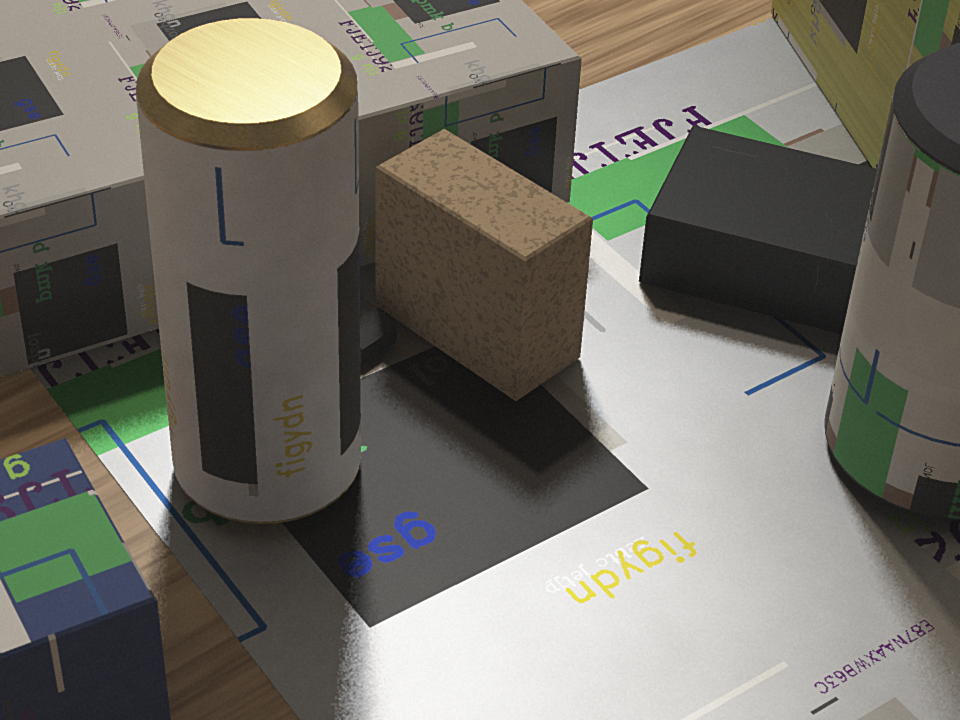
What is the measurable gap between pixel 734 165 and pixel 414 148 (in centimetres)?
11.1

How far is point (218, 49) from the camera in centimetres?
47.0

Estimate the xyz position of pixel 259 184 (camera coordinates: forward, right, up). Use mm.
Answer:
(455, -52, 41)

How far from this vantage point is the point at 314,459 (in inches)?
20.53

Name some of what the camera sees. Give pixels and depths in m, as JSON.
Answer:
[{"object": "can", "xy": [256, 264], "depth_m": 0.470}]

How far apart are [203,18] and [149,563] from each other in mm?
190

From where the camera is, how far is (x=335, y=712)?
48.9cm

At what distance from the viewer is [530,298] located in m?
0.55

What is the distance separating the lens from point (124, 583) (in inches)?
17.02

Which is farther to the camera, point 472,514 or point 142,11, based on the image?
point 142,11

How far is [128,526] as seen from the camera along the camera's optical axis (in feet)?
1.75

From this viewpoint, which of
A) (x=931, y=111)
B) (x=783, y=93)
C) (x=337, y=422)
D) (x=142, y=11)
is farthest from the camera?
(x=783, y=93)

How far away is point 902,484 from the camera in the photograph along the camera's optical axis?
1.766ft

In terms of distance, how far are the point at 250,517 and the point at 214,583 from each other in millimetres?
21

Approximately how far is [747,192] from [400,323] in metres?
0.12

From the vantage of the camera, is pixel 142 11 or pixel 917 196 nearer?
pixel 917 196

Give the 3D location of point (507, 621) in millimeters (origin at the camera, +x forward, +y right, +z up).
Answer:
(514, 7, -69)

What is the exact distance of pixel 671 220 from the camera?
0.60 meters
